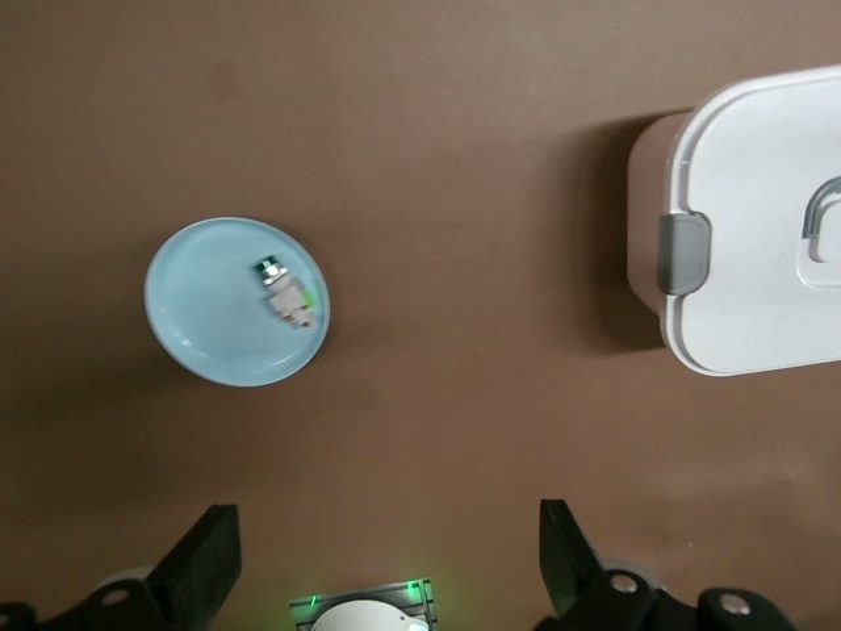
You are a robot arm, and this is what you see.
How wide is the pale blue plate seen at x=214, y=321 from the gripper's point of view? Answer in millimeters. Around 186 mm across.
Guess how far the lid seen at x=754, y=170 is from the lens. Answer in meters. About 0.379 m.
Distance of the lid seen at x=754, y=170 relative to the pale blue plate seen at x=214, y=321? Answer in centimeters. The distance is about 51.1 cm.
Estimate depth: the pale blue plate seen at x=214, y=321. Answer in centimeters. 54.1 cm.
